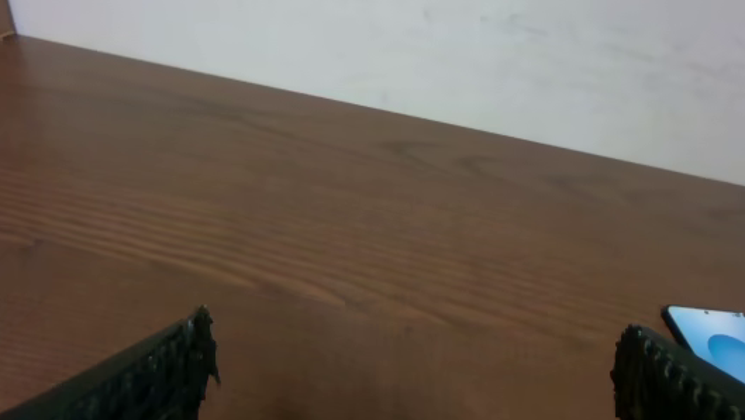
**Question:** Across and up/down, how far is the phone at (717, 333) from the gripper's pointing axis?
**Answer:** right by 238 millimetres and down by 189 millimetres

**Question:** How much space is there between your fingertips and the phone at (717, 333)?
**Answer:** ~364 millimetres

